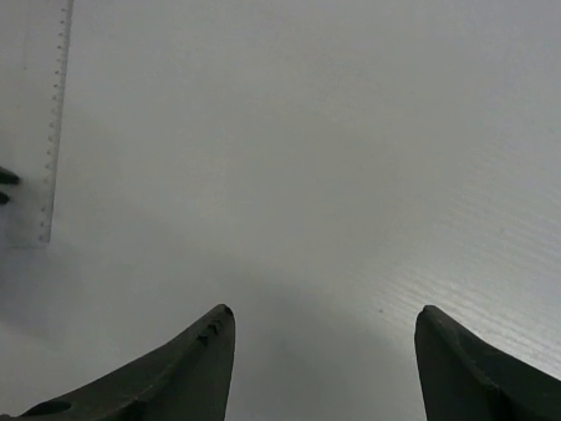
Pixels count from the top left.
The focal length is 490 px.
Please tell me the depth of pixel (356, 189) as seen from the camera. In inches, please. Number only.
11.7

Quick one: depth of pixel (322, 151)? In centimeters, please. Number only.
30.8

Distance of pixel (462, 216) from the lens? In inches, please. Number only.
11.0

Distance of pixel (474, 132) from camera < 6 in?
No.

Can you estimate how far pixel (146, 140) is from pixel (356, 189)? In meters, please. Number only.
0.143

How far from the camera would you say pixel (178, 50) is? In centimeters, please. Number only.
34.8

